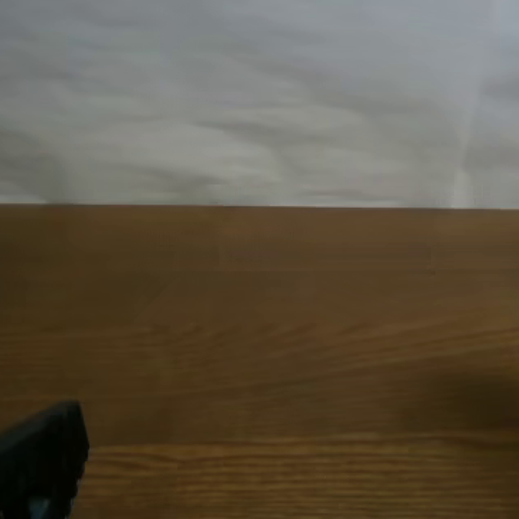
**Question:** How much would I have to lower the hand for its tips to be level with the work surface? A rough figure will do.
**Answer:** 18 centimeters

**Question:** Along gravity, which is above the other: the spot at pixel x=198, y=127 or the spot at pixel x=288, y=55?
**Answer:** the spot at pixel x=288, y=55

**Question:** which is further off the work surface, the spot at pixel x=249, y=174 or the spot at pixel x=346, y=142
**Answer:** the spot at pixel x=346, y=142

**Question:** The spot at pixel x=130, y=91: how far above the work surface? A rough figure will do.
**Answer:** 14 centimeters

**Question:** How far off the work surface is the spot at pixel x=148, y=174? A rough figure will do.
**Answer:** 4 centimeters

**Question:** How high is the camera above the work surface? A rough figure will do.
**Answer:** 26 centimeters

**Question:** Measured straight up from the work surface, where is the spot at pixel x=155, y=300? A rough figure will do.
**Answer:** 0 centimeters

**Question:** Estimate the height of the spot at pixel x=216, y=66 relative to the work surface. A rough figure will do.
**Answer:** 18 centimeters

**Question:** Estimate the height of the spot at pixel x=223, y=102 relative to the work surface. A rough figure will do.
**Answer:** 13 centimeters

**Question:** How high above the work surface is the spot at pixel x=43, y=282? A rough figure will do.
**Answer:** 0 centimeters

